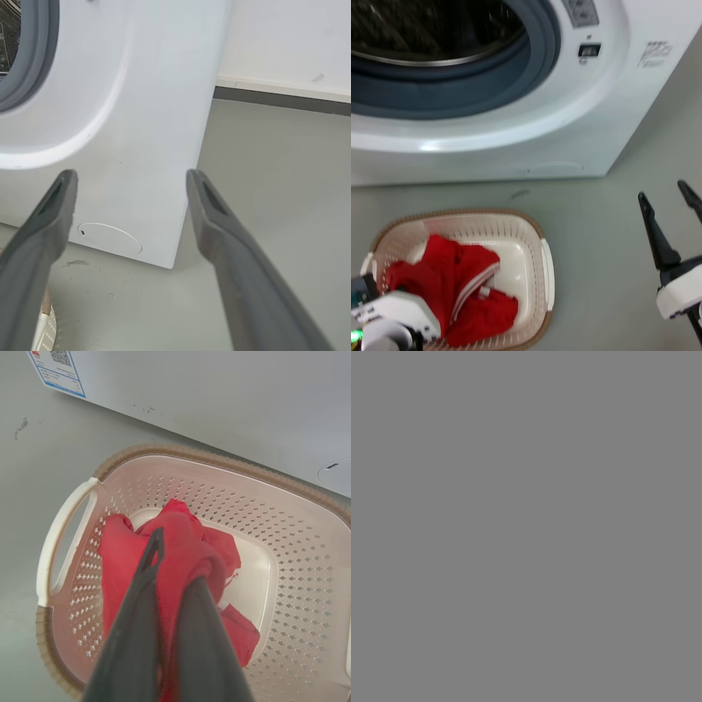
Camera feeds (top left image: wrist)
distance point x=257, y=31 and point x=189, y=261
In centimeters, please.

approx 60.0cm

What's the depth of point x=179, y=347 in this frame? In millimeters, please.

Approximately 458mm.

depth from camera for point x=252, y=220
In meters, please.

Maybe 0.624m.

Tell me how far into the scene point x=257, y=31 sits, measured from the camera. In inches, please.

The camera is 29.0in from point x=257, y=31.

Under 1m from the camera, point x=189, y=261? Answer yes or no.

yes

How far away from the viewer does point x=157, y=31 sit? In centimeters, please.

The camera is 18.8cm from point x=157, y=31.

